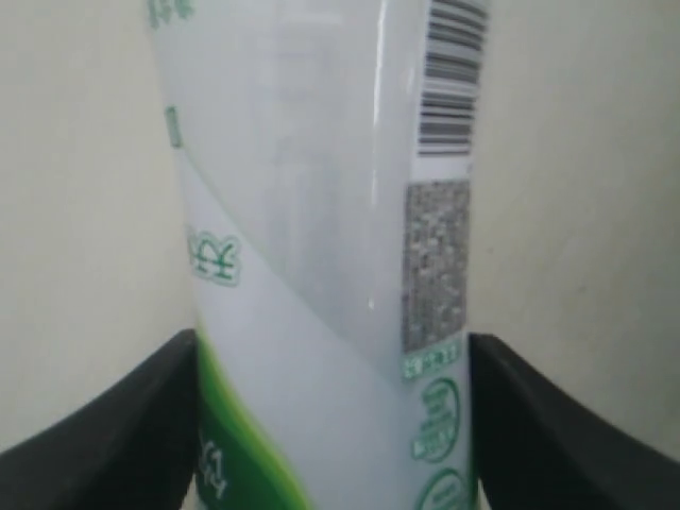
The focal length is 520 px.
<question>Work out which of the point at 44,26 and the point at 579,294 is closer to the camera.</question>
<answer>point at 579,294</answer>
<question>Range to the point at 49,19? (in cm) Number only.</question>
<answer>21.3</answer>
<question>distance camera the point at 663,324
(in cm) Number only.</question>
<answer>15.4</answer>
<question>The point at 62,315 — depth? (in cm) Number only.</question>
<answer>24.6</answer>
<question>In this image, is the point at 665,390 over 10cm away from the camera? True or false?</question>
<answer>True</answer>
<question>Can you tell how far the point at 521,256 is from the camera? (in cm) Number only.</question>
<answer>16.3</answer>
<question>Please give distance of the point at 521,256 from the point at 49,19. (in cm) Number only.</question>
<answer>20.3</answer>
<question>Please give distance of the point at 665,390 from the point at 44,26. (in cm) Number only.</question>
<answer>26.0</answer>
